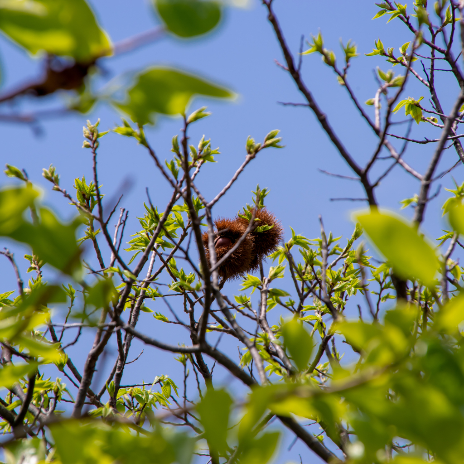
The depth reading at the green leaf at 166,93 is 36.9 centimetres.
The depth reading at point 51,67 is 36.4 centimetres.
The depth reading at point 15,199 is 37.3 centimetres.
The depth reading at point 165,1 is 36.1 centimetres.
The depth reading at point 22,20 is 35.8 centimetres.
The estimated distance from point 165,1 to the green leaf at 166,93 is 5.3 centimetres.
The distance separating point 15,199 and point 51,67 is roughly 8.2 centimetres.
